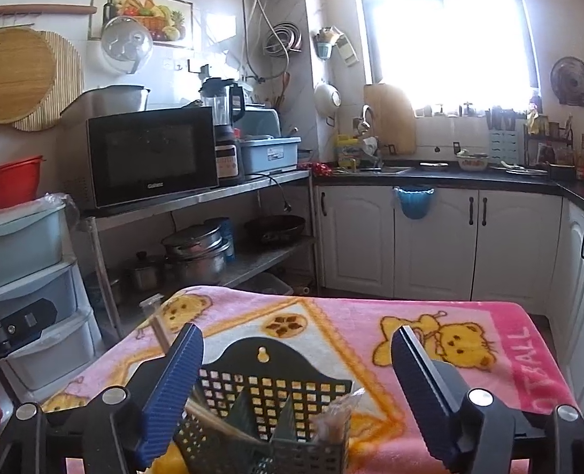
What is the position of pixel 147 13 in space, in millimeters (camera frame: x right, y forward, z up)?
(-669, 1153, 1045)

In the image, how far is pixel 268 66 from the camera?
1846 mm

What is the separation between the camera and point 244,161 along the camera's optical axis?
1369mm

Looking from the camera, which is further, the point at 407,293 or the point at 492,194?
the point at 407,293

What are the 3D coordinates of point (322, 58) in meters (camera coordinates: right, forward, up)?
(0.190, 1.894, 1.155)

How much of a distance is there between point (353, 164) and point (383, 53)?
0.900 metres

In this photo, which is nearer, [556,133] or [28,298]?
[28,298]

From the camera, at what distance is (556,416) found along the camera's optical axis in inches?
2.29

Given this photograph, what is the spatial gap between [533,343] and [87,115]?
1.200 meters

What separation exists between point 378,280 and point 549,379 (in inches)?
53.12

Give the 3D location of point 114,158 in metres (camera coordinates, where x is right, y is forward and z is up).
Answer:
(-0.496, 0.807, 0.224)

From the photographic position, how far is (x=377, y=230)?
63.17 inches

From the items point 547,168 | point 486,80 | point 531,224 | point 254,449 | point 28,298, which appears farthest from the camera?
point 486,80

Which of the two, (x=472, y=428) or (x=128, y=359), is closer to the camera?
(x=472, y=428)

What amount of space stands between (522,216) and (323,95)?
1.327 meters

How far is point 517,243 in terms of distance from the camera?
122.9 centimetres

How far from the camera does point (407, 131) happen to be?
74.52 inches

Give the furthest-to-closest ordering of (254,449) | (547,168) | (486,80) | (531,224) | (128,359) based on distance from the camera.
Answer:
1. (486,80)
2. (547,168)
3. (531,224)
4. (128,359)
5. (254,449)

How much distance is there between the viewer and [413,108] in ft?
6.146

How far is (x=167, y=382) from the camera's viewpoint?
85mm

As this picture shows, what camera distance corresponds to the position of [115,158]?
809 mm

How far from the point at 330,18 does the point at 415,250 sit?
169.9cm

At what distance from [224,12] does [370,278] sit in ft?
5.650
